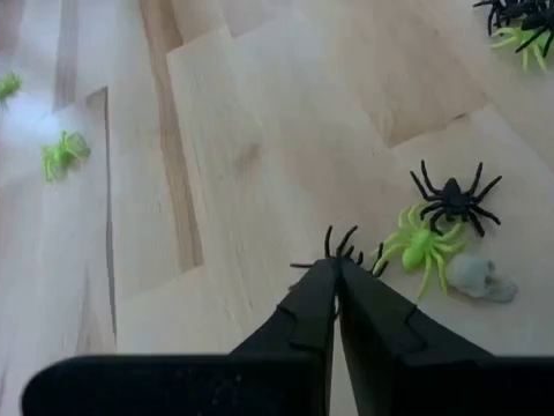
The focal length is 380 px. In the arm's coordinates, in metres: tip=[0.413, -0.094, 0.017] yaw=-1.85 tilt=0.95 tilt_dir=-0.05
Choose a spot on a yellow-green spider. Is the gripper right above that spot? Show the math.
Yellow-green spider: at (5, 87)
Spot straight below the gripper: (351, 300)
Gap right in the picture: about -0.250 m
Gap up in the picture: about 0.187 m
Picture right, in the arm's axes = (cos(yaw), sin(yaw)) = (cos(-1.85), sin(-1.85)) = (-0.276, -0.961)
Picture up, in the arm's axes = (-sin(yaw), cos(yaw)) = (0.961, -0.276)
Move = gap right * picture right + gap up * picture up = -0.250 * (-0.276, -0.961) + 0.187 * (0.961, -0.276) = (0.249, 0.189) m
Target = tip + move = (0.413, -0.094) + (0.249, 0.189) = (0.662, 0.095) m
Length of the move = sqrt(0.249^2 + 0.189^2) = 0.313 m
Lined up (within 0.02 m)? 0.313 >= 0.02, so no
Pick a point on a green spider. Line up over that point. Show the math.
Green spider: at (72, 150)
Spot straight below the gripper: (351, 300)
Gap right in the picture: about -0.154 m
Gap up in the picture: about 0.102 m
Picture right, in the arm's axes = (cos(yaw), sin(yaw)) = (cos(-1.85), sin(-1.85)) = (-0.276, -0.961)
Picture up, in the arm's axes = (-sin(yaw), cos(yaw)) = (0.961, -0.276)
Move = gap right * picture right + gap up * picture up = -0.154 * (-0.276, -0.961) + 0.102 * (0.961, -0.276) = (0.141, 0.120) m
Target = tip + move = (0.413, -0.094) + (0.141, 0.120) = (0.554, 0.026) m
Length of the move = sqrt(0.141^2 + 0.120^2) = 0.185 m
Lined up already (within 0.02 m)? 0.185 >= 0.02, so no
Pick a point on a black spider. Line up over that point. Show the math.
Black spider: at (454, 202)
Spot straight below the gripper: (351, 300)
Gap right in the picture: about 0.040 m
Gap up in the picture: about 0.029 m
Picture right, in the arm's axes = (cos(yaw), sin(yaw)) = (cos(-1.85), sin(-1.85)) = (-0.276, -0.961)
Picture up, in the arm's axes = (-sin(yaw), cos(yaw)) = (0.961, -0.276)
Move = gap right * picture right + gap up * picture up = 0.040 * (-0.276, -0.961) + 0.029 * (0.961, -0.276) = (0.017, -0.046) m
Target = tip + move = (0.413, -0.094) + (0.017, -0.046) = (0.430, -0.140) m
Length of the move = sqrt(0.017^2 + (-0.046)^2) = 0.049 m
Lined up already (within 0.02 m)? 0.049 >= 0.02, so no
